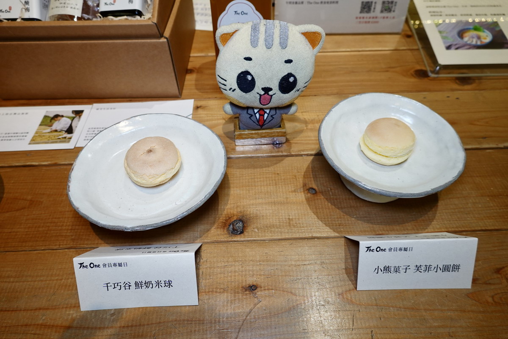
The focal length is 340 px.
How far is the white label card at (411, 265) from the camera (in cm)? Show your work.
Edges: (358, 262), (475, 260)
Real size ≈ 10.9 cm
Apparent size = √((475 - 358)² + (262 - 260)²) = 117 px
Depth = focal length × real size / apparent size = 340 × 10.9 / 117 = 31.7 cm
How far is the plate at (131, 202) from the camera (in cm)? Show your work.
Edges: (69, 172), (225, 172)
Real size ≈ 16.9 cm
Apparent size = 225 - 69 = 156 px
Depth = focal length × real size / apparent size = 340 × 16.9 / 156 = 36.8 cm
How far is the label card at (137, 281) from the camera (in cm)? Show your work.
Edges: (76, 279), (195, 273)
Real size ≈ 11.0 cm
Apparent size = √((195 - 76)² + (279 - 273)²) = 119 px
Depth = focal length × real size / apparent size = 340 × 11.0 / 119 = 31.4 cm
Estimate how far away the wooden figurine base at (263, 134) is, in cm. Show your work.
Edges: (234, 131), (286, 131)
Real size ≈ 6.8 cm
Apparent size = 286 - 234 = 52 px
Depth = focal length × real size / apparent size = 340 × 6.8 / 52 = 44.5 cm
